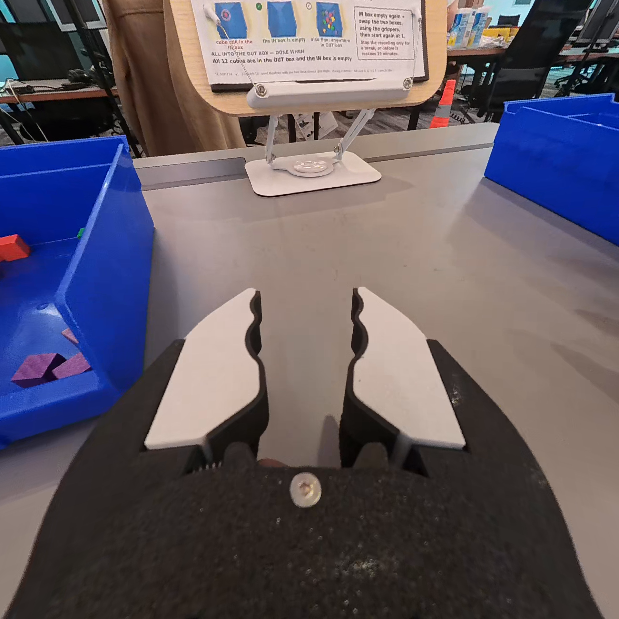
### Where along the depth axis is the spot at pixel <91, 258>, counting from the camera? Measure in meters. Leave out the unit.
0.147

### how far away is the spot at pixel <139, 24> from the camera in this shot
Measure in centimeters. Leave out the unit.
112.8

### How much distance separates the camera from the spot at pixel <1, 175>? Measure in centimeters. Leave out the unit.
27.7

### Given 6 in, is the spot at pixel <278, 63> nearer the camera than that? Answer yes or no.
no

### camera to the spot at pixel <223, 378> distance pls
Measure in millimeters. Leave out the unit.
77

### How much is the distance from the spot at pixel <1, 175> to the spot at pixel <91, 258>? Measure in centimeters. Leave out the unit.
26.8

